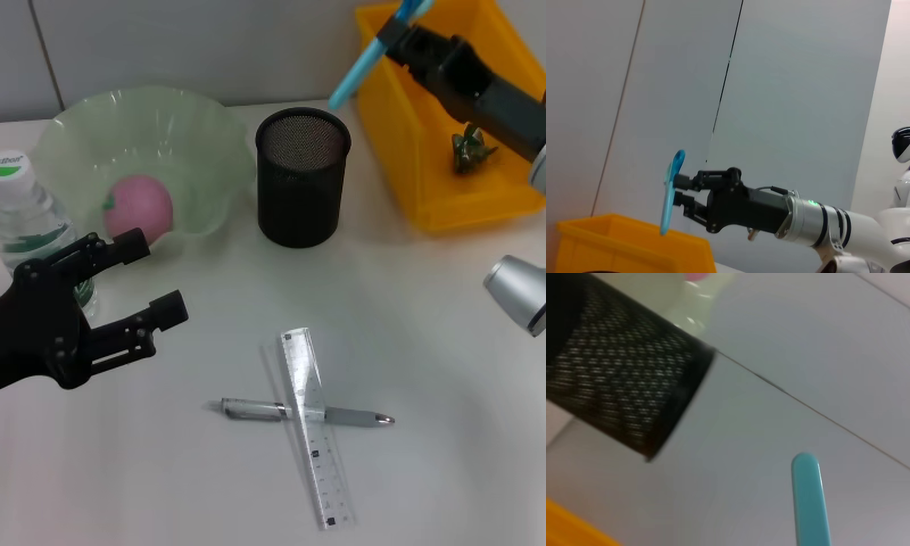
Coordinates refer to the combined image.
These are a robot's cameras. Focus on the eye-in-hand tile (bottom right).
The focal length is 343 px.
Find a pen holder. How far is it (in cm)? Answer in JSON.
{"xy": [619, 381], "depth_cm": 18.6}
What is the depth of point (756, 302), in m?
0.588
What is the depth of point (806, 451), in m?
0.469
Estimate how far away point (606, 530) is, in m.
0.330
